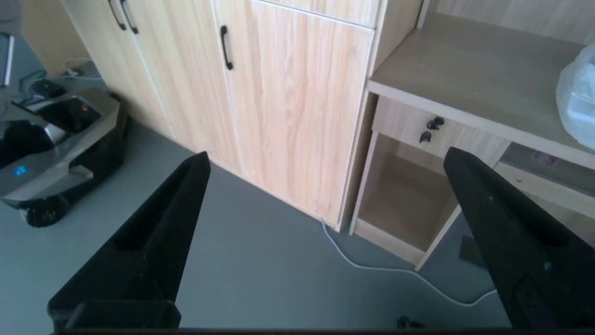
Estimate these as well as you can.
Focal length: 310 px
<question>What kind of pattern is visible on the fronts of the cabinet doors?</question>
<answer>The cabinet doors have a light wood-grain pattern.</answer>
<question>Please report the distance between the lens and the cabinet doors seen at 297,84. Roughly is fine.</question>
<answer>About 68 centimeters</answer>
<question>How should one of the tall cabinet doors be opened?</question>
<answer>Pull it gently by its black handle.</answer>
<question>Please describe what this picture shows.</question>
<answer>The picture shows a room with light wooden cabinets and a desk on a grey floor, a dark wheeled machine at the left, a pale cable on the floor, and two black gripper fingers in the foreground.</answer>
